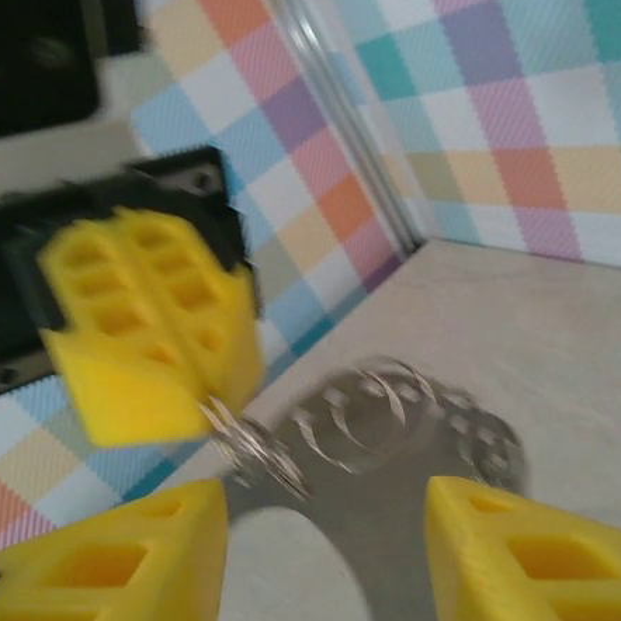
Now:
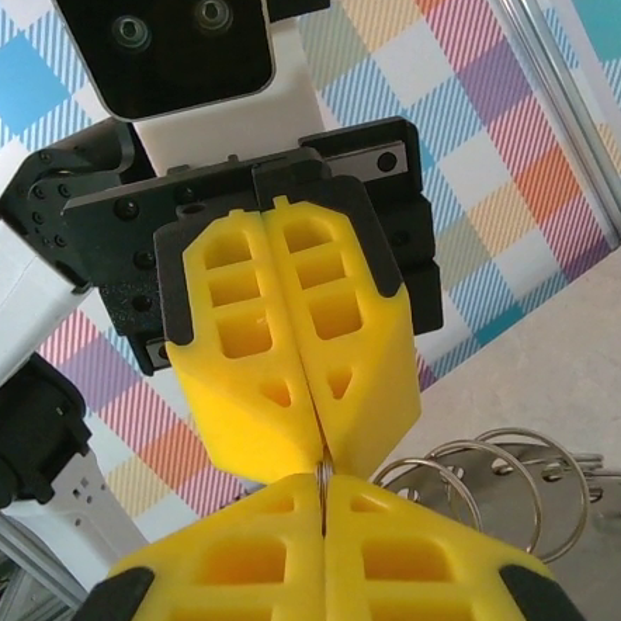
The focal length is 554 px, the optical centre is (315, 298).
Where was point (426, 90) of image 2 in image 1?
[232, 119]
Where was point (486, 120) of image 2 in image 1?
[289, 148]
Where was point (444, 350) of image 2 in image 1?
[265, 364]
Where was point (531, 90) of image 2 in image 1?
[326, 123]
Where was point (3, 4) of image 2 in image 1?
out of view
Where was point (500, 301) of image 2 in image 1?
[312, 315]
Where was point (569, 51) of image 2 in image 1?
[355, 90]
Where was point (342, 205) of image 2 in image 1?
[180, 210]
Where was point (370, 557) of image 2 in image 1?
on the gripper
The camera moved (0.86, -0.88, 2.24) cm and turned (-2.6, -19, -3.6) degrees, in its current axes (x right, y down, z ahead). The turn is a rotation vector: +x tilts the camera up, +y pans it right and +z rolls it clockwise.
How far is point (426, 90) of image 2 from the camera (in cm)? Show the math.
Same point in image 1: (232, 119)
Lens distortion: small
Without the rotation = (232, 119) rotated by (2.6, 19, 3.6) degrees = (430, 90)
Parallax in x = 430 - 426 = 4 px, too small to triangulate
Depth by eye ≈ 76.2 cm
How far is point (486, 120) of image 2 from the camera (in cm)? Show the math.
Same point in image 1: (289, 148)
Lens distortion: small
Without the rotation = (289, 148) rotated by (2.6, 19, 3.6) degrees = (489, 118)
Parallax in x = 489 - 486 = 3 px, too small to triangulate
Depth by eye ≈ 78.8 cm
